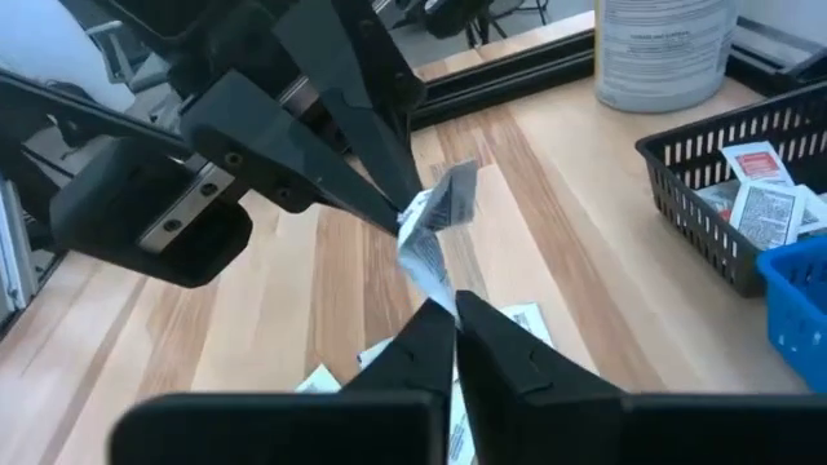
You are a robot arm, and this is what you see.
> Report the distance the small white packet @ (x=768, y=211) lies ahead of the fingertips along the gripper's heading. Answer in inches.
Only counting the approach direction, the small white packet @ (x=768, y=211) is forward of the fingertip plane by 5.3 in.
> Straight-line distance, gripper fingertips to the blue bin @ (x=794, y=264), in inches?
Right now, the blue bin @ (x=794, y=264) is 6.9 in from the gripper tips.
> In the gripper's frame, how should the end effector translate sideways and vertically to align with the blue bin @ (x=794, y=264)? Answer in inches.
In gripper coordinates, pointing the fingers straight at the blue bin @ (x=794, y=264) calls for a shift of 6.2 in to the right and 0.9 in down.
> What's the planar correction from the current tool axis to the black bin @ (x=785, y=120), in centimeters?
The in-plane displacement from the gripper axis to the black bin @ (x=785, y=120) amounts to 22.7 cm to the right and 3.0 cm up.
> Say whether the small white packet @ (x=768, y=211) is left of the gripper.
No.
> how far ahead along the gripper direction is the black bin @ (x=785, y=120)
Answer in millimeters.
The forward distance from the fingertips along the approach axis to the black bin @ (x=785, y=120) is 180 mm.
